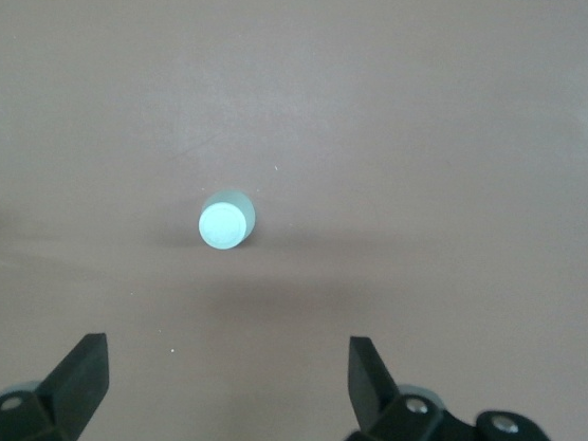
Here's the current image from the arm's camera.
what in-plane offset gets the end effector aligned with the light blue cup at (227, 216) in the wrist cam view
(Unit: millimeters) Format: JSON Use signs: + is right and down. Answer: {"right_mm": -24, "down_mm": 0}
In the approach direction, what's the distance between the fingertips and the light blue cup at (227, 216) (millimeters)? Format: JSON Answer: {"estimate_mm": 323}
